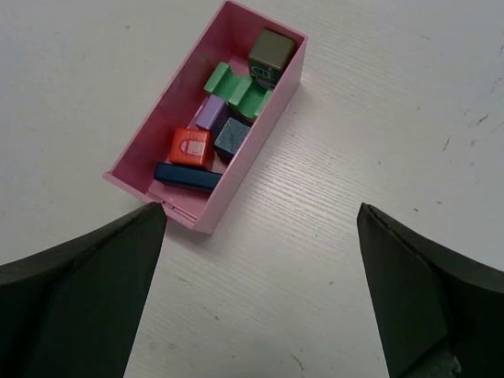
Prompt: If the dark brown cube at [269, 52] shifted slightly left in the frame, would the horizontal distance between the dark brown cube at [269, 52] and the long dark blue brick at [188, 177] shrink?
A. yes B. no
Response: A

Prompt: Which side of the long dark blue brick at [188, 177] is the inner side, facing the dark brown cube at [269, 52], in the image, left or right?
A. left B. right
Response: B

Prompt: In standard image coordinates, where y grows downward, which of the long dark blue brick at [188, 177] or the dark brown cube at [269, 52] has the smaller y value?
A. the long dark blue brick B. the dark brown cube
Response: B

